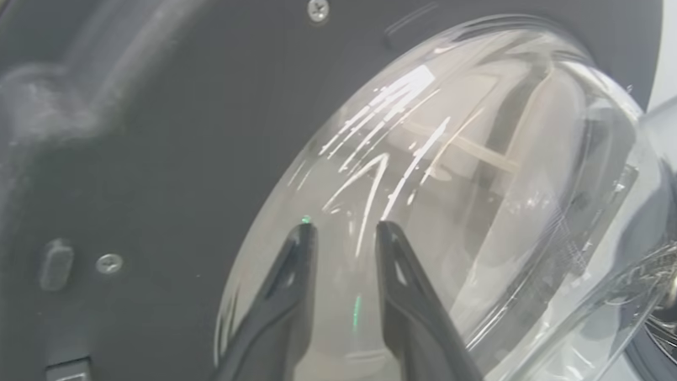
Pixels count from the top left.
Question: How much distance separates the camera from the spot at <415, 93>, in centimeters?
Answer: 15.0

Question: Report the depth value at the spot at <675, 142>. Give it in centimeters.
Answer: 36.2

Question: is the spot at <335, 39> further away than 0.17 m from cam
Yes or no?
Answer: No

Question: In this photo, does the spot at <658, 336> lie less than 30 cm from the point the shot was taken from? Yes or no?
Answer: No

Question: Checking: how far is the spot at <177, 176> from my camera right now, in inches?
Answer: 4.7

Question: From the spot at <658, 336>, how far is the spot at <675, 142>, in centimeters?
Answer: 21.4

